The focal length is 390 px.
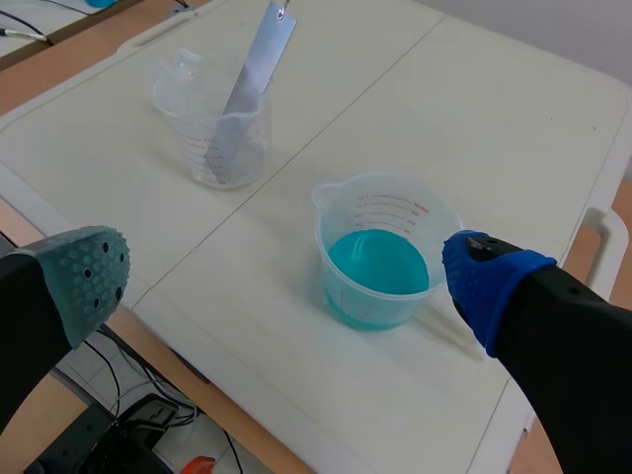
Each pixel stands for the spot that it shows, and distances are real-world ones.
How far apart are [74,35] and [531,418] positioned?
1.07 meters

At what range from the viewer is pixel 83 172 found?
36.2 cm

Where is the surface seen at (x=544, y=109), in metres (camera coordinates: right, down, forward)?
(0.254, -0.143, 0.434)

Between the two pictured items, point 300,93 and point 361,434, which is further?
point 300,93

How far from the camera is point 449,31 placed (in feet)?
1.68

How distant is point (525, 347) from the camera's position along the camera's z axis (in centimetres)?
8.5

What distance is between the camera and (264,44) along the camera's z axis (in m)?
0.30

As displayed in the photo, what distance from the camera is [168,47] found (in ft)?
1.52

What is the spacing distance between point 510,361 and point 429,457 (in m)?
0.20

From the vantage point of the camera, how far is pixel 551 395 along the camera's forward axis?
0.254ft

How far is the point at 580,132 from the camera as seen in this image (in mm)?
416

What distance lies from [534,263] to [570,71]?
1.677 ft

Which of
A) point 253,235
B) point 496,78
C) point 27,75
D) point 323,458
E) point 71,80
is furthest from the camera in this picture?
point 27,75

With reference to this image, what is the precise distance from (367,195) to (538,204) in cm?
19.5

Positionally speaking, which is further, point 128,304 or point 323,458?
point 128,304

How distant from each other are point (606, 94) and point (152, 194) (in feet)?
1.70

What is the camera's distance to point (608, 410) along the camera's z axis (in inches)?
2.53

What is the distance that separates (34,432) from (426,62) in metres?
0.57

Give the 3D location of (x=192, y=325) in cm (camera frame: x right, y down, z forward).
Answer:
(-9.7, 6.8, 28.9)

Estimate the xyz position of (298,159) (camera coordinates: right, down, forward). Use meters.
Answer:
(-0.022, -0.074, 0.381)

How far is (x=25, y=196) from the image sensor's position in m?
0.34

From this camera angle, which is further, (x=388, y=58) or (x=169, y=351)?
(x=388, y=58)

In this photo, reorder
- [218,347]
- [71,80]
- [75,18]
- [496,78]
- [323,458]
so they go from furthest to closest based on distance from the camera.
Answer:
[75,18] → [496,78] → [71,80] → [218,347] → [323,458]
